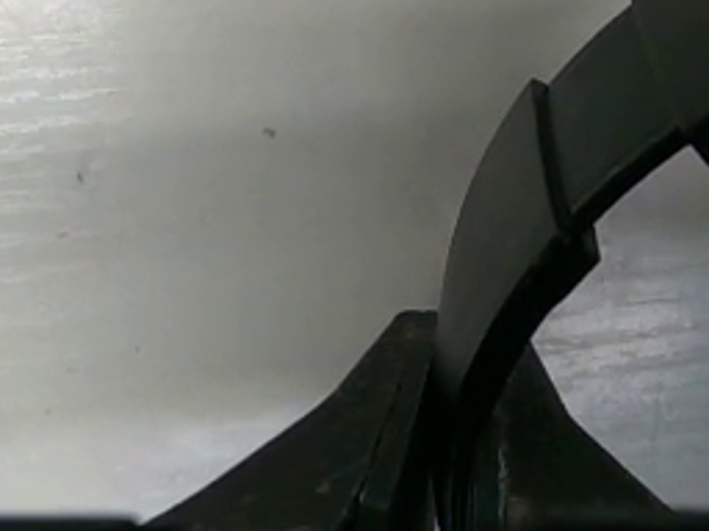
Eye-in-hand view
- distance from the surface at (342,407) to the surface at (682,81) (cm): 5
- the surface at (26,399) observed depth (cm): 16
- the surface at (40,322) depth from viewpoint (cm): 16
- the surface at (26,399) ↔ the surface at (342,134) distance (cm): 6
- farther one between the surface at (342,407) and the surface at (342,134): surface at (342,134)
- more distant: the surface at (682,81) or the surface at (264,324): surface at (264,324)
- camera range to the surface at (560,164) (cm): 10
